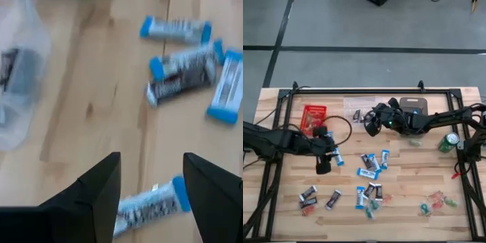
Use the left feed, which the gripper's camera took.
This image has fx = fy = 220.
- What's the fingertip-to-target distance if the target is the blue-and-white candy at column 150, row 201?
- Approx. 11.5 centimeters
